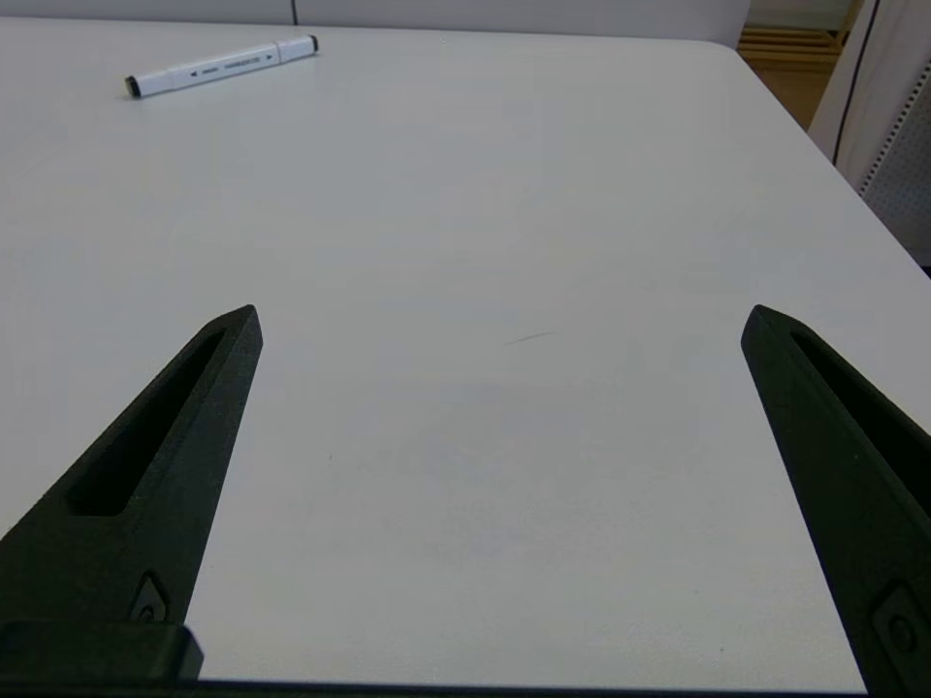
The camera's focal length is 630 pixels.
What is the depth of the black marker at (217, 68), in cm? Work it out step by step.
Actual span ≈ 16.7 cm
Edge pixels: (129, 89), (316, 45)
Span in pixels = √((316 - 129)² + (89 - 45)²) = 192 px
Depth = focal length × actual span / span in pixels = 630 × 16.7 / 192 = 54.8 cm
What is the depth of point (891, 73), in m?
1.294
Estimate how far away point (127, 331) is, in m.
0.307
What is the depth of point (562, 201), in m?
0.414
